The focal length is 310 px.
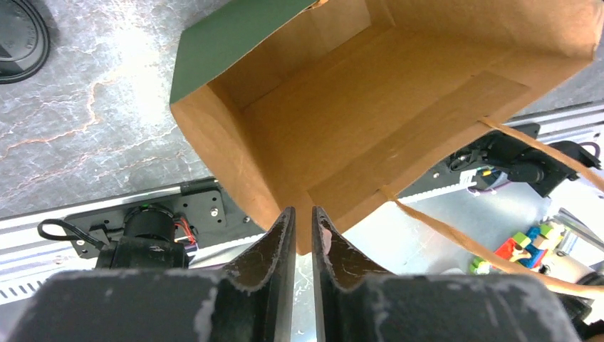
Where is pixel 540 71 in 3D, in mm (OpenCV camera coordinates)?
(146, -63, 191)

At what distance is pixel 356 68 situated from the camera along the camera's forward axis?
1.034 feet

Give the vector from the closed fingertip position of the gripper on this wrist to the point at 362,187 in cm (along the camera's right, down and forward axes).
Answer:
(3.7, -0.9, 4.5)

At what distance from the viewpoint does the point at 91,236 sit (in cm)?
41.0

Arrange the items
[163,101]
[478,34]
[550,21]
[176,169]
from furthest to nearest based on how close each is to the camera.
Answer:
1. [176,169]
2. [163,101]
3. [478,34]
4. [550,21]

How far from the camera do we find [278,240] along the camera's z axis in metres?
0.097

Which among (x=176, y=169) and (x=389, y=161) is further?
(x=176, y=169)

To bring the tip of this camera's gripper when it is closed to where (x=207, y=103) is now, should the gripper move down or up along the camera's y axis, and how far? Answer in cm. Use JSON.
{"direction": "up", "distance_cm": 5.8}

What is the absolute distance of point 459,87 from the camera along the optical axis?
0.214 metres

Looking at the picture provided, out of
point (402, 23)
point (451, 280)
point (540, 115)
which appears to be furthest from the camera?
point (540, 115)

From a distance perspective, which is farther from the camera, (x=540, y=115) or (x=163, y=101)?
(x=540, y=115)

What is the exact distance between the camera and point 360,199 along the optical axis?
188 millimetres

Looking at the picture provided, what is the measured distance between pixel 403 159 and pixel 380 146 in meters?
0.024

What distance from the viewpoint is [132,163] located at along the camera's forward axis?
39.0 centimetres

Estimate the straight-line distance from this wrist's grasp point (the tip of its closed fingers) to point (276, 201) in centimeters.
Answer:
6.0

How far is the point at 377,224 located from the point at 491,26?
42.3cm

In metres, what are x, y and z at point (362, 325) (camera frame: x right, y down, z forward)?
(0.006, 0.018, 0.035)

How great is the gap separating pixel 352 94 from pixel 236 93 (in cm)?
16.1

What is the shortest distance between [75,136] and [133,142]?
0.060m

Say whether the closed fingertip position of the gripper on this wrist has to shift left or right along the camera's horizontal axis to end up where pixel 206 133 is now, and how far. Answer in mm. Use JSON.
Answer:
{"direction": "left", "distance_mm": 45}

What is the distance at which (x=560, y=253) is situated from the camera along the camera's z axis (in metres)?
0.850

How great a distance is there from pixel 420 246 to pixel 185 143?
525 millimetres

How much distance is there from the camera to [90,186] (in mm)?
386

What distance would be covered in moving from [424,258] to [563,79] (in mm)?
584

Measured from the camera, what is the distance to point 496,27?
215mm

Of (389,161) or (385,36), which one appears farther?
(385,36)

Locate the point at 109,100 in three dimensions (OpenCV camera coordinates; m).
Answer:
(-0.225, -0.082, 0.348)
